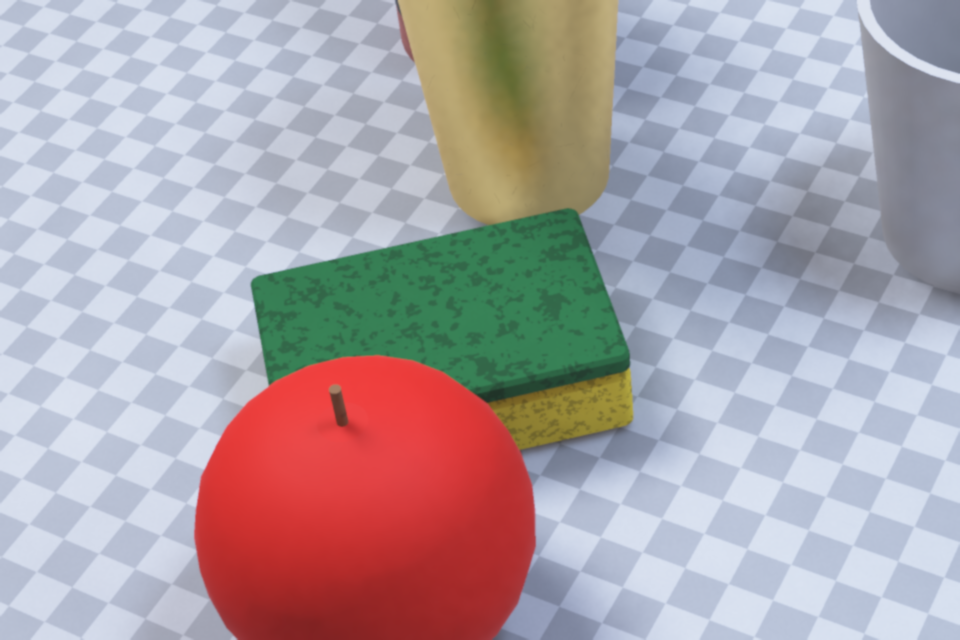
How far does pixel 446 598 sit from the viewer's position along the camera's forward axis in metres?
0.377

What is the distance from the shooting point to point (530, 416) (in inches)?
17.72

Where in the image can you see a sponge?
[468,321]

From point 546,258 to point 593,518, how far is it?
68 mm

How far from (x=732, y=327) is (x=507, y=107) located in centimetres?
8.1

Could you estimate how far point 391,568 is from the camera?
1.216 ft

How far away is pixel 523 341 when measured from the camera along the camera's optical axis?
449 millimetres

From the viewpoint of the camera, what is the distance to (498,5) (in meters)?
0.451

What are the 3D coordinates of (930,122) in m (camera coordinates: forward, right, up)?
(0.438, 0.105, 0.046)

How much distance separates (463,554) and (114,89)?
0.838ft

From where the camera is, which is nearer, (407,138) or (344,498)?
(344,498)

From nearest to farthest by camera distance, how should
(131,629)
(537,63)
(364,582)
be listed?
(364,582) → (131,629) → (537,63)

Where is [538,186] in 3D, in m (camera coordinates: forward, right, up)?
(0.501, 0.016, 0.036)

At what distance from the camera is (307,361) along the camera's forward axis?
17.79 inches

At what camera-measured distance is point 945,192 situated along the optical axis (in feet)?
1.491

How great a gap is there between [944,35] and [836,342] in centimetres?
8.5

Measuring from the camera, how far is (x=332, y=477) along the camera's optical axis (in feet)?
1.228

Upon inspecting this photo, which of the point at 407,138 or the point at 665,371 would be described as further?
the point at 407,138
